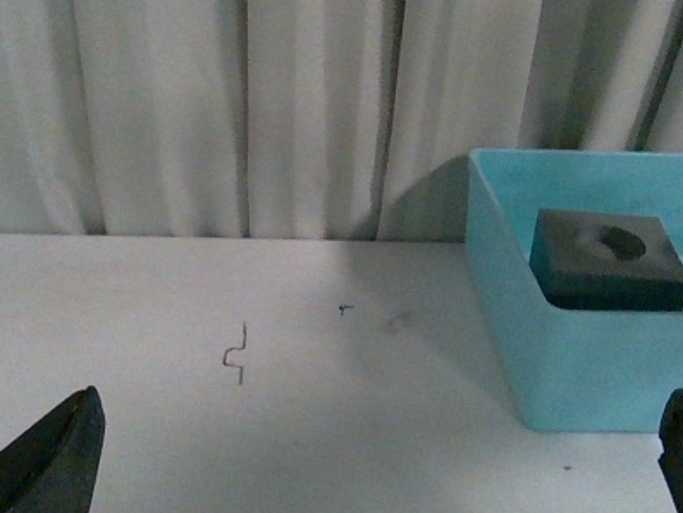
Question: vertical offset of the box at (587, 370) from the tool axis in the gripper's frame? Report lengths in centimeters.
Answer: Down by 19.9 centimeters.

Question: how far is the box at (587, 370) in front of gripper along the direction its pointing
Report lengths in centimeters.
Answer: 24.5 centimeters.

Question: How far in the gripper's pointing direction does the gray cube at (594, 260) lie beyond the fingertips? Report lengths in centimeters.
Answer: 33.1 centimeters.

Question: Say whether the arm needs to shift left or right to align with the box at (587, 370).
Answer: Right.

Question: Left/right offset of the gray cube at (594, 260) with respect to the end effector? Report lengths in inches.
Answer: Right by 7.5 inches.

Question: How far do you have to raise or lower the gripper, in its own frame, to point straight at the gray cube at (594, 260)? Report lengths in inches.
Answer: Down by 6.8 inches.

